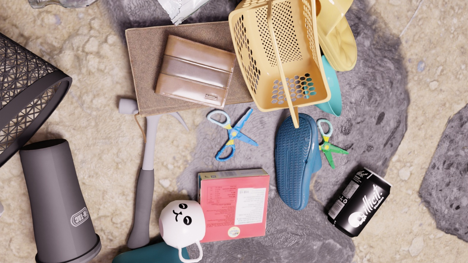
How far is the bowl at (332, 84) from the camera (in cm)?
65.5
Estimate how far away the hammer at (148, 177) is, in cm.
63.9
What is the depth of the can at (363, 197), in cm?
75.6
